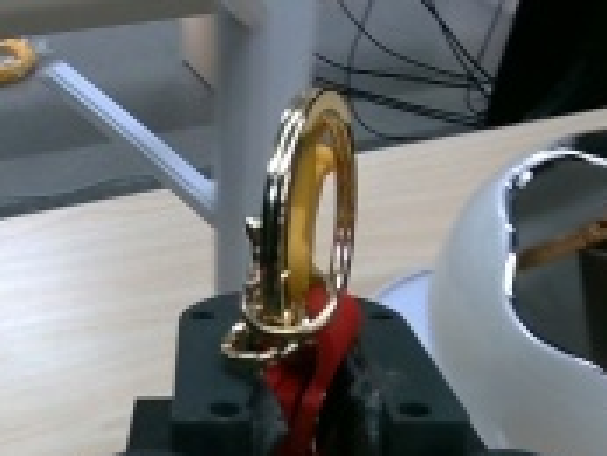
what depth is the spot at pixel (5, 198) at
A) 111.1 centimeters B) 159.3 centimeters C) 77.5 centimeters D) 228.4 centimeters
B)
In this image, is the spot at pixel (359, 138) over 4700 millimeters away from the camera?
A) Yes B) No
B)
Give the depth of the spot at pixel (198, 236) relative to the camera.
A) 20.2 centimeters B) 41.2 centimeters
B)
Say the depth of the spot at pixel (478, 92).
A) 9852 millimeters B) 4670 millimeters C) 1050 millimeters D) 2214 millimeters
D)
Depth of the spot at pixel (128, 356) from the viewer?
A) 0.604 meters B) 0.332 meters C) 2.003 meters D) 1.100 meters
B)
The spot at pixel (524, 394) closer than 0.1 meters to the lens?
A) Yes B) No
B)
